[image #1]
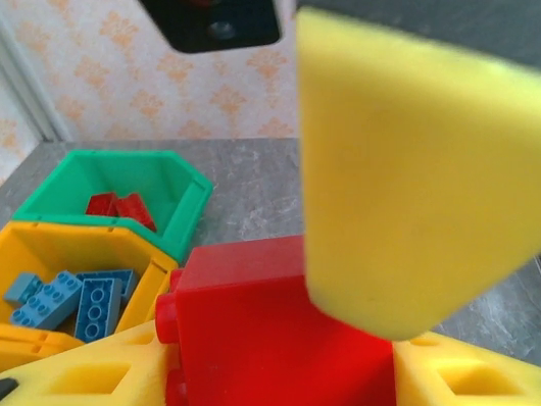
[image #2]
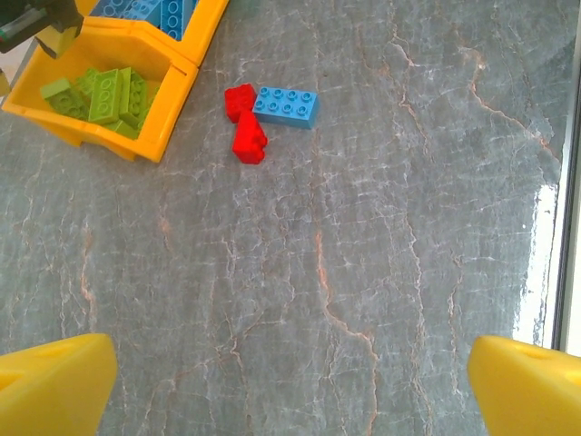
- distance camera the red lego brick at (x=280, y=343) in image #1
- approximately 7.4 cm
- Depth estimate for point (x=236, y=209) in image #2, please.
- approximately 37.0 cm
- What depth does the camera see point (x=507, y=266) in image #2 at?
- approximately 29.2 cm
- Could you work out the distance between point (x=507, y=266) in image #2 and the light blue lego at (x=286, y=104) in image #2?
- approximately 25.3 cm
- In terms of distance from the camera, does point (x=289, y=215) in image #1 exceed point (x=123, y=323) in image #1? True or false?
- true
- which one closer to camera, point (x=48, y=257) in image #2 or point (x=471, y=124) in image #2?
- point (x=471, y=124) in image #2
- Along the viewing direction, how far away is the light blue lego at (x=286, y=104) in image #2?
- approximately 36.9 cm
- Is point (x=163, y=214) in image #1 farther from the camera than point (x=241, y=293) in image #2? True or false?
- true
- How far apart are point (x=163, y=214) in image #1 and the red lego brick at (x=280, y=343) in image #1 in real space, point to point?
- approximately 45.9 cm
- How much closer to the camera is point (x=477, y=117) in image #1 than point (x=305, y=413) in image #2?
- 26.4 cm
